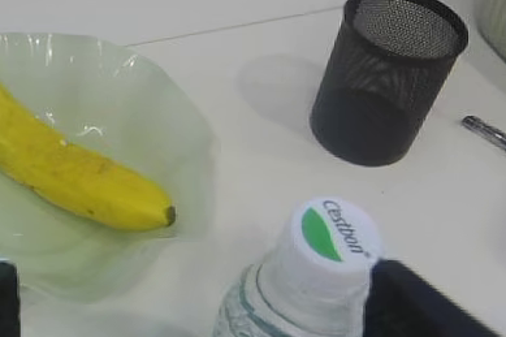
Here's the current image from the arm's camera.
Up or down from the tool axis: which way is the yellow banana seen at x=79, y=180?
down

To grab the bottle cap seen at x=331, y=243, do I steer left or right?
right

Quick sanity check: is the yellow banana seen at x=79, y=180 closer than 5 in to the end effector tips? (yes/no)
no

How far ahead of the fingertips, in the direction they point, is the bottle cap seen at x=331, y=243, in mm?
~83 mm

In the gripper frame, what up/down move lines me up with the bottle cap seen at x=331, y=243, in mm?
down: 35 mm

